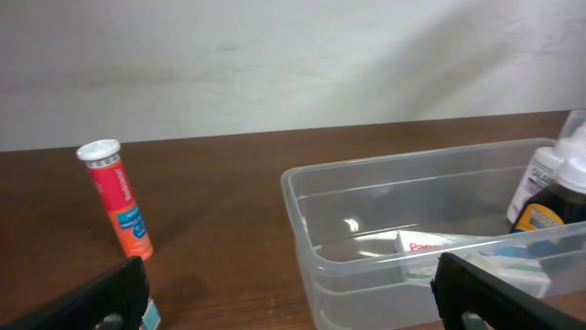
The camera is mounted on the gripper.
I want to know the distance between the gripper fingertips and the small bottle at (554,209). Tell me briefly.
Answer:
Approximately 29.8 cm.
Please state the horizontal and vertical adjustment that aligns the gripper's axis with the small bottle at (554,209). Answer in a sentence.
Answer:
Move 24.0 cm right and 8.4 cm down.
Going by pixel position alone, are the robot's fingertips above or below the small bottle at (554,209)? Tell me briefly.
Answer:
In the picture, the robot's fingertips are below the small bottle at (554,209).
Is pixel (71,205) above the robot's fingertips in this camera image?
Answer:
Yes.
